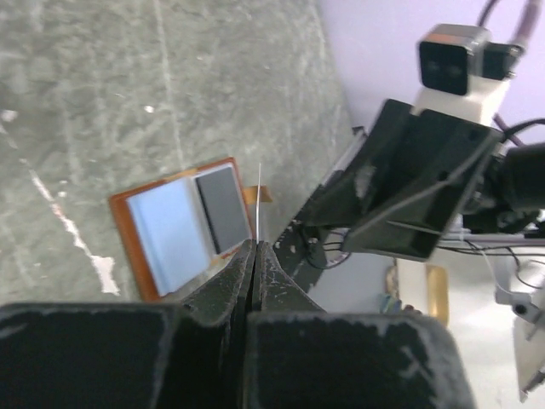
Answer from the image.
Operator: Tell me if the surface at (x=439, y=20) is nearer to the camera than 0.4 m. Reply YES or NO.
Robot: NO
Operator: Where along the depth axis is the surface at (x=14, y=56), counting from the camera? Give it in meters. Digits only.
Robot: 0.223
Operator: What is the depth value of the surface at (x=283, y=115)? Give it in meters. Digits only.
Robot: 0.502
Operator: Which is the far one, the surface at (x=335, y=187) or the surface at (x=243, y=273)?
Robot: surface at (x=335, y=187)
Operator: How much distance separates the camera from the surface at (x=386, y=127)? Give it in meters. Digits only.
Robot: 0.255
